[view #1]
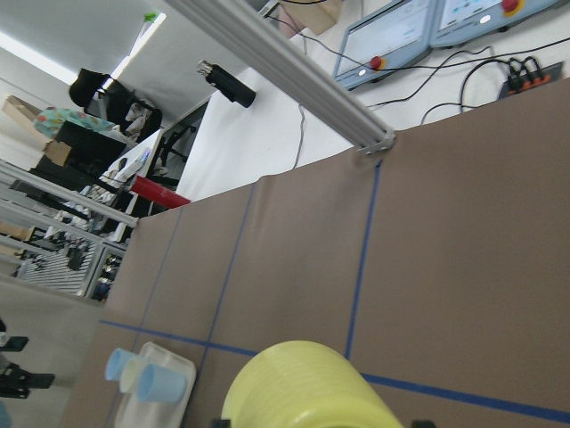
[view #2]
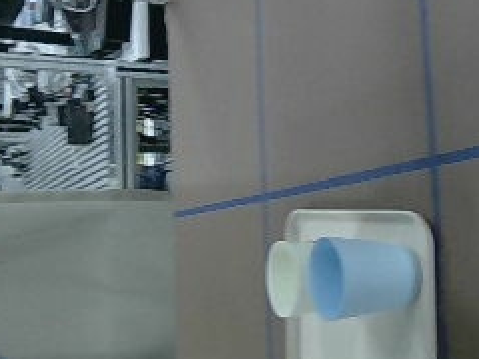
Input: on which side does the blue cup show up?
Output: Right.
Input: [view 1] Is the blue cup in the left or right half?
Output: Left.
